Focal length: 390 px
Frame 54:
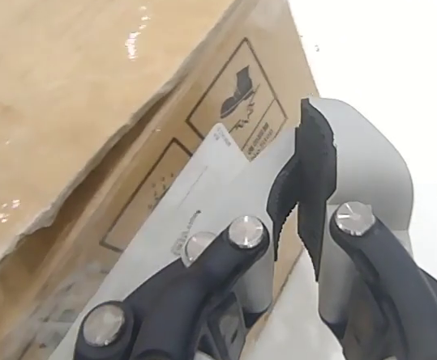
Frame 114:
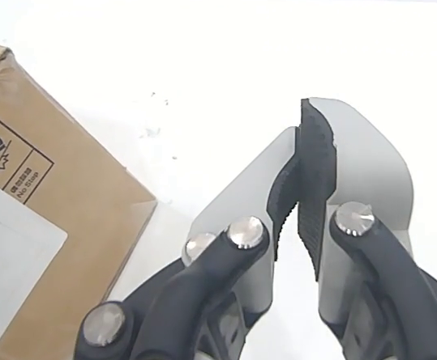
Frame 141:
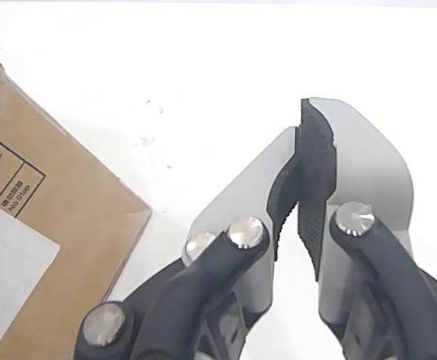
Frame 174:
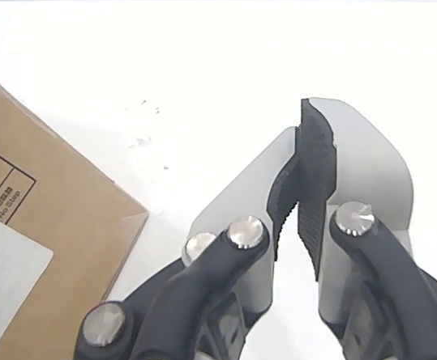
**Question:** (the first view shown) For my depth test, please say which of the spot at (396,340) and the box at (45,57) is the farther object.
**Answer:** box at (45,57)

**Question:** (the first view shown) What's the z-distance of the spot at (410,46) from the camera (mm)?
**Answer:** 259

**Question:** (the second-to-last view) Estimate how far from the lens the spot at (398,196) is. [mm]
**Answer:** 93

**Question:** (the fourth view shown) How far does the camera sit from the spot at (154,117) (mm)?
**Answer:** 369

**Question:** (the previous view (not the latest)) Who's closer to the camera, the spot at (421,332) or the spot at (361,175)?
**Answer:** spot at (421,332)

